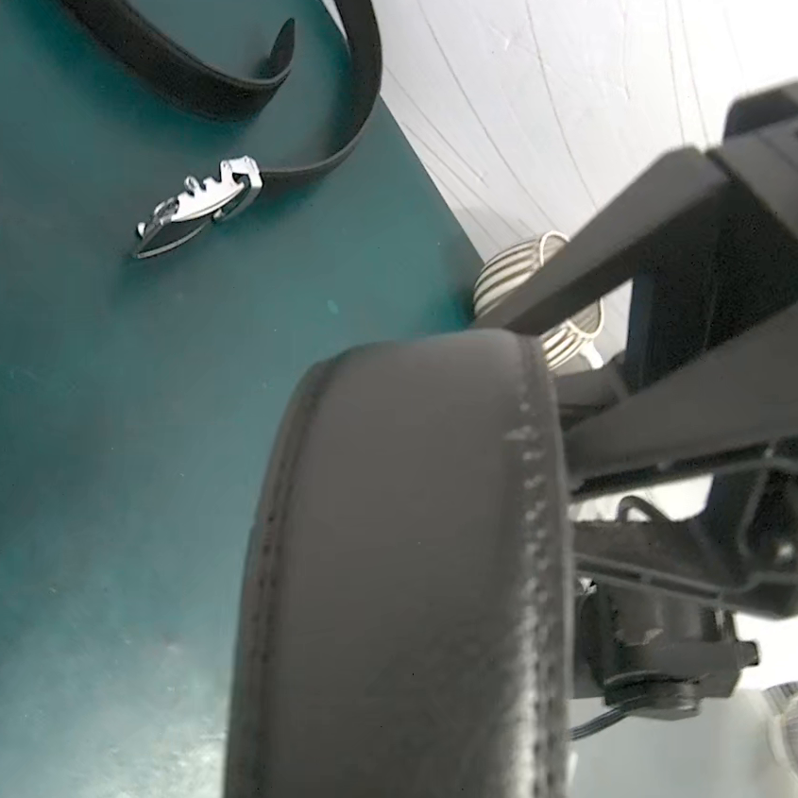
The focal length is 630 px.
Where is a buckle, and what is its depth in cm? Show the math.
Location: (211, 198)
Opposite edges: (138, 237), (258, 170)
Span in the image = √((258 - 138)² + (237 - 170)²) = 137 px
Physical span ≈ 7.7 cm
Depth = focal length × physical span / span in the image = 630 × 7.7 / 137 = 35.4 cm
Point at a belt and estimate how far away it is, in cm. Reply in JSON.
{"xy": [224, 96], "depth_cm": 38.4}
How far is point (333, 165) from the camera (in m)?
0.429
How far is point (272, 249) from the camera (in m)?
0.399
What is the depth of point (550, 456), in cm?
7.5
